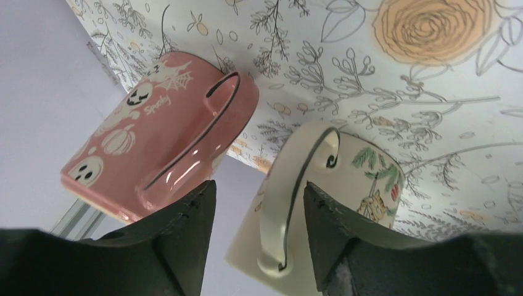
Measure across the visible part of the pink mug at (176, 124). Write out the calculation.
Actual size: about 11.6 cm
Opposite edges: (102, 210), (222, 73)
Size in pixels = sqrt((222 - 102)^2 + (210 - 73)^2) = 182 px
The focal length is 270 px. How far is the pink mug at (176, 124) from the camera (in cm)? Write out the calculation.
Distance from the camera = focal length * actual size / size in pixels = 270 * 11.6 / 182 = 17.2 cm
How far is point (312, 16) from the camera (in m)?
0.122
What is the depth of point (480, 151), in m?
0.142
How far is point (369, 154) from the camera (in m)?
0.176
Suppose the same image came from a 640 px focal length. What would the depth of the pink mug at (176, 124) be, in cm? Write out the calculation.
Distance from the camera = focal length * actual size / size in pixels = 640 * 11.6 / 182 = 40.8 cm
